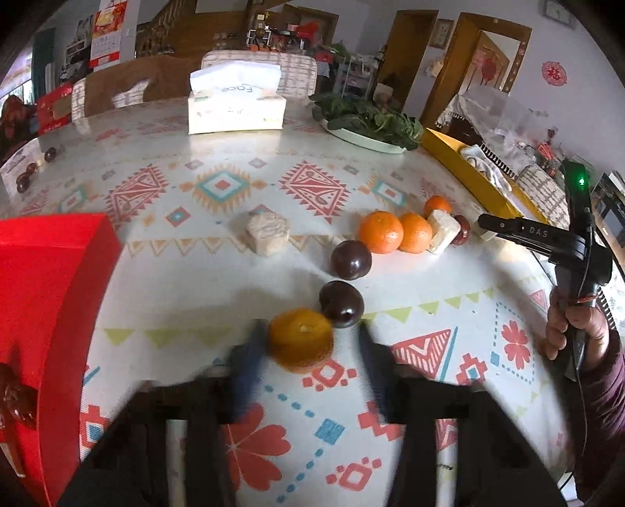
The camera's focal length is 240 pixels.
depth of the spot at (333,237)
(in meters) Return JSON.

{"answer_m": 0.195}

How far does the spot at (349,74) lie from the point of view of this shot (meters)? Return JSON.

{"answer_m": 2.917}

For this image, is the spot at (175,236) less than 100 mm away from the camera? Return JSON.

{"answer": false}

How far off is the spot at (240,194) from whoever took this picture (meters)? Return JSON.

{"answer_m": 0.206}

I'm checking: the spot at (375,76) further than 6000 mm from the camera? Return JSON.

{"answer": false}

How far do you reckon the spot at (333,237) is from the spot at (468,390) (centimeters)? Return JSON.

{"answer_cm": 15.3}

